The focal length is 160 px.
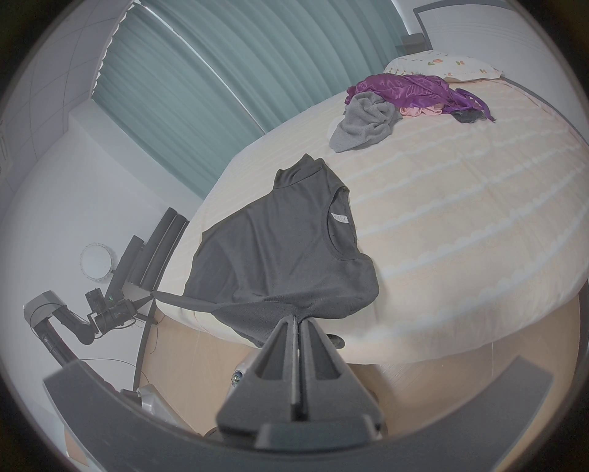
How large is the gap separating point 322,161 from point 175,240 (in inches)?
93.14

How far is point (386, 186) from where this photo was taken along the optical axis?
276 millimetres

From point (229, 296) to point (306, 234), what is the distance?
0.737 feet

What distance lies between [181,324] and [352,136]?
1.83 metres

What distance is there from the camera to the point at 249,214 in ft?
1.64

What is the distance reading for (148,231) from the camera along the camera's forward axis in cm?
174.5

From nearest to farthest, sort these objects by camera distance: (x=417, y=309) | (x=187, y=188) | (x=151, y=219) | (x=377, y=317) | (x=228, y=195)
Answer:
1. (x=417, y=309)
2. (x=377, y=317)
3. (x=228, y=195)
4. (x=151, y=219)
5. (x=187, y=188)

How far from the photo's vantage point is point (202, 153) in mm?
1760

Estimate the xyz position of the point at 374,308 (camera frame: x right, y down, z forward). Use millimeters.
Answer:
(106, 95, 185)

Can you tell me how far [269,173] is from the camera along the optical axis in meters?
0.61

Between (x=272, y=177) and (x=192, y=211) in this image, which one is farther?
(x=192, y=211)

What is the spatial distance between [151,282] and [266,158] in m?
2.09

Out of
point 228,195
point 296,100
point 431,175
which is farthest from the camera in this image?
point 296,100

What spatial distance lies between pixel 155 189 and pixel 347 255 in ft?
9.00

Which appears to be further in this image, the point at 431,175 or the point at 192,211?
the point at 192,211

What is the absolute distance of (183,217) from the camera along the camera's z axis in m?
2.15

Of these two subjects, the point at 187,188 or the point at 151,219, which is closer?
the point at 151,219

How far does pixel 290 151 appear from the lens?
2.110 feet

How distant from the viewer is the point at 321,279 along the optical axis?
243 mm

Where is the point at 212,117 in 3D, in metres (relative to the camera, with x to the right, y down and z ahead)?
(-0.899, -1.295, 1.380)

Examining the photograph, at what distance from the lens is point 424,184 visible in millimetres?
228

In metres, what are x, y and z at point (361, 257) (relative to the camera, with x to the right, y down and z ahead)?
(0.101, 0.032, 0.227)

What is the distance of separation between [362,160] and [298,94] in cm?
138.5
